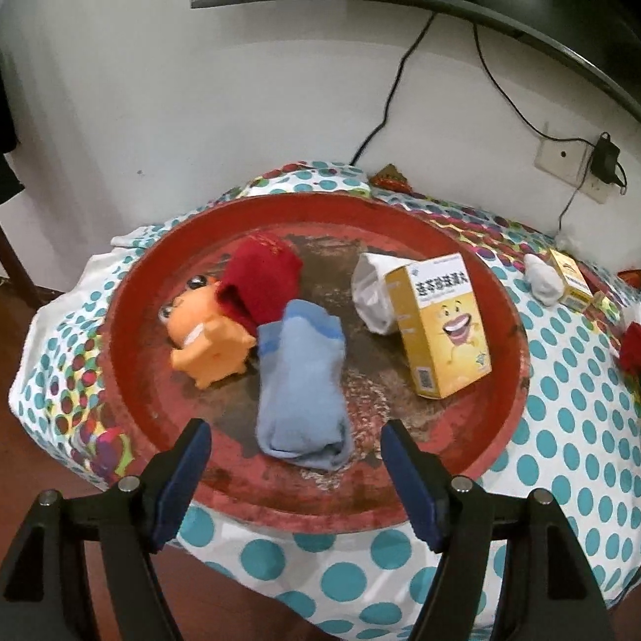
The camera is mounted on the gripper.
For horizontal centring in the image, the orange toy has to move to the right.
the depth move for the blue sock at pixel 300,390 to reach the round red tray at pixel 142,316, relative to the camera, is farther
The way the white sock at pixel 544,280 must go, vertically in the frame, to land at the blue sock at pixel 300,390 is down.
Judged by distance to the camera, the white sock at pixel 544,280 versus the blue sock at pixel 300,390 is farther.
